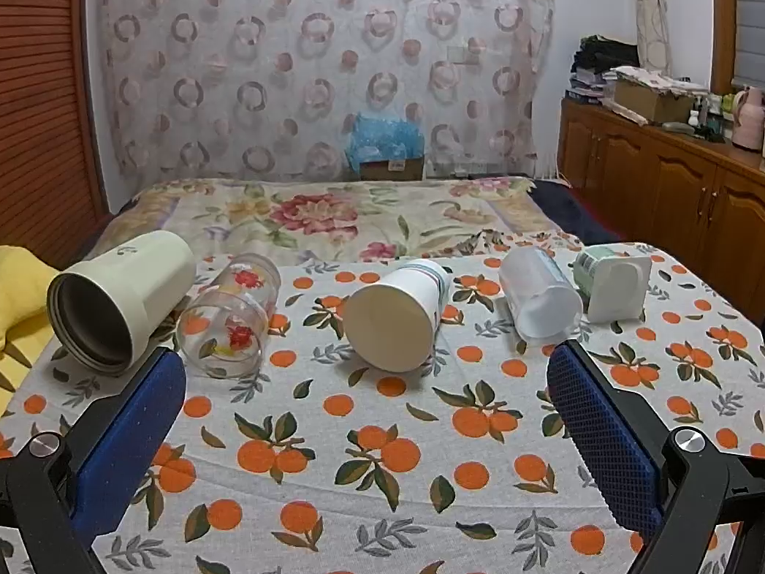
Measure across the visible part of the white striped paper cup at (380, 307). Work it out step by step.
Physical size ≈ 7.0 cm
Edges: (346, 297), (439, 325)
Apparent size = √((439 - 346)² + (325 - 297)²) = 97 px
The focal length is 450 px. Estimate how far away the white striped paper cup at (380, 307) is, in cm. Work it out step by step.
Depth = focal length · physical size / apparent size = 450 · 7.0 / 97 = 32.5 cm
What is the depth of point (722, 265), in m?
1.162
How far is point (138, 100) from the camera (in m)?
2.018
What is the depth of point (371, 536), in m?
0.196
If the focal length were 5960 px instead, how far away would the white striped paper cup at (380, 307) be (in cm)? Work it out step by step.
Depth = focal length · physical size / apparent size = 5960 · 7.0 / 97 = 430.1 cm
